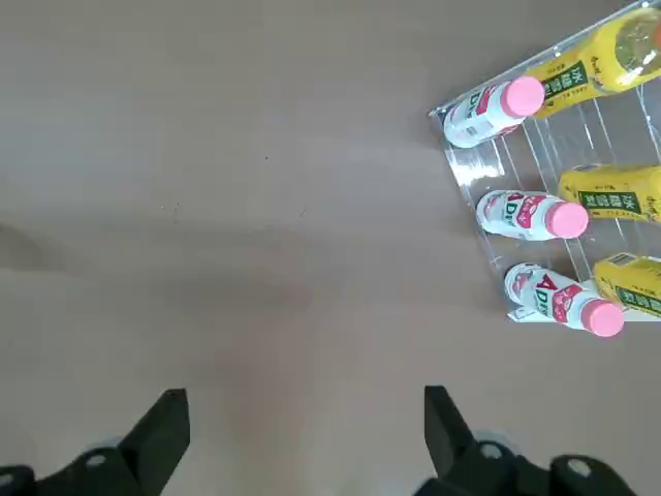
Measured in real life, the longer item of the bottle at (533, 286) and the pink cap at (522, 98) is the bottle.
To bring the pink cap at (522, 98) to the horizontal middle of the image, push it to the left.
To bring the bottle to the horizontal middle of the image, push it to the left.
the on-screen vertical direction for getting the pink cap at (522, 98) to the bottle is down
